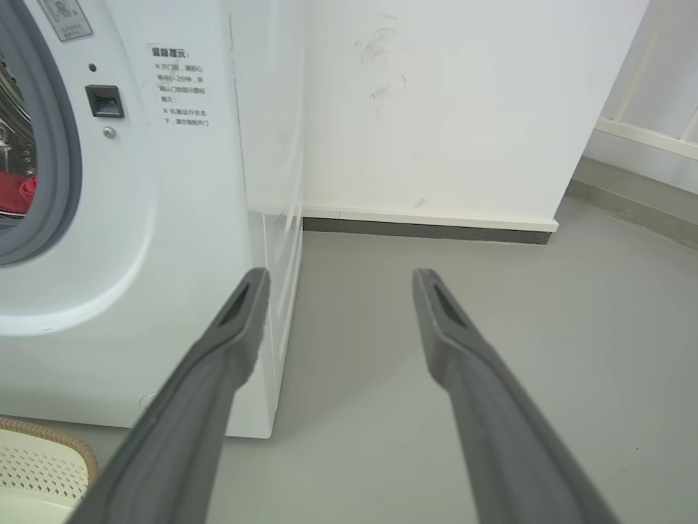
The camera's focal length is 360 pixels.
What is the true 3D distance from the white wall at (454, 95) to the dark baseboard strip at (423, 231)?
353 mm

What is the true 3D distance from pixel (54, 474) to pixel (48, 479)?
27 mm

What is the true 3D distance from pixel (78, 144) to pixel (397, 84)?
680 mm

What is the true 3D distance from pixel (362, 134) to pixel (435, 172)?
206 mm

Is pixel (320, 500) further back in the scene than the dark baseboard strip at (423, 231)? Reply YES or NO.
NO

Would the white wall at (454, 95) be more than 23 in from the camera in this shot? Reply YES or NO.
YES

